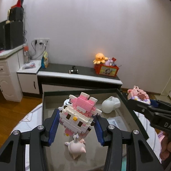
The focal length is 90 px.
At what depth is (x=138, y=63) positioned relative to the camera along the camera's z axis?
1444mm

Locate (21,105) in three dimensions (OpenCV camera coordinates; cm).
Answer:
(-89.2, 28.0, 93.9)

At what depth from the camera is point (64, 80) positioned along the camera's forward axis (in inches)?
41.31

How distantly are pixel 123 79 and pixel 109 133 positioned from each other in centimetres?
175.0

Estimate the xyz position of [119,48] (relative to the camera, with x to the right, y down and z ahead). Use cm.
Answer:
(56.9, -60.8, 124.6)

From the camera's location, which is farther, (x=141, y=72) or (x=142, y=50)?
(x=141, y=72)

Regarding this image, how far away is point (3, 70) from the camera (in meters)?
0.629

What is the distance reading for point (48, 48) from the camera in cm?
110.6

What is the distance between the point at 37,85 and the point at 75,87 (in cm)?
51.8

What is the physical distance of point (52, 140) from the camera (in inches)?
2.53

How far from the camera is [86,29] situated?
102.8 centimetres

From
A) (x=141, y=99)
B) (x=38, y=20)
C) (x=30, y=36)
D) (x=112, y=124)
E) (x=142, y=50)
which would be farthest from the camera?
(x=142, y=50)

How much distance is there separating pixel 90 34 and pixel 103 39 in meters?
0.210

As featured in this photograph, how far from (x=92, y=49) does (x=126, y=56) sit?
629 millimetres

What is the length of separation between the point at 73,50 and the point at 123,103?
110.9cm

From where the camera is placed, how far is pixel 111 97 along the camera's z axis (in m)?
0.301

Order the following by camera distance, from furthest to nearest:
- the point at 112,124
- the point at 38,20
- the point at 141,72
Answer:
the point at 141,72 → the point at 38,20 → the point at 112,124

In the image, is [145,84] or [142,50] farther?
[145,84]

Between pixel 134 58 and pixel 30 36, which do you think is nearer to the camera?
pixel 30 36

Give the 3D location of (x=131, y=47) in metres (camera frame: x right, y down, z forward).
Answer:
(0.829, -0.667, 1.242)

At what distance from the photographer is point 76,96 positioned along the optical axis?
0.930 feet

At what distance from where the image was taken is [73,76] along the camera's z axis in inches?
40.86

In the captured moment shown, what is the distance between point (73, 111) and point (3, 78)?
114.0 centimetres
